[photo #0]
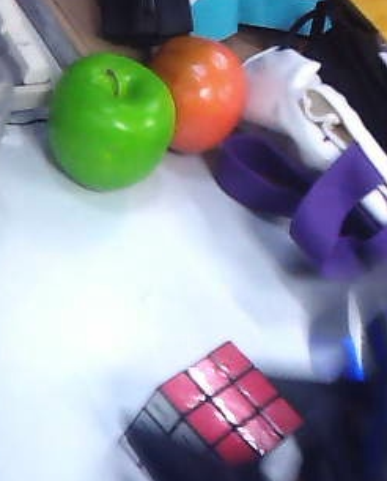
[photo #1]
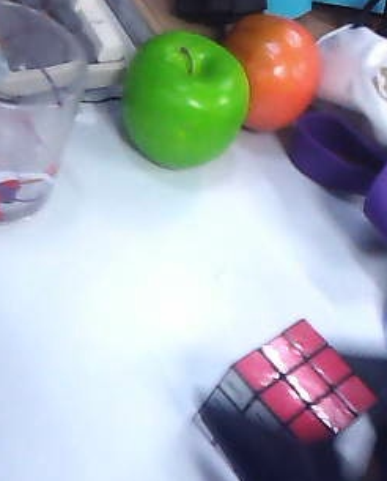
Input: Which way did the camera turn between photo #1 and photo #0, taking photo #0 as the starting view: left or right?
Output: left
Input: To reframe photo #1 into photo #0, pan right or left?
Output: right
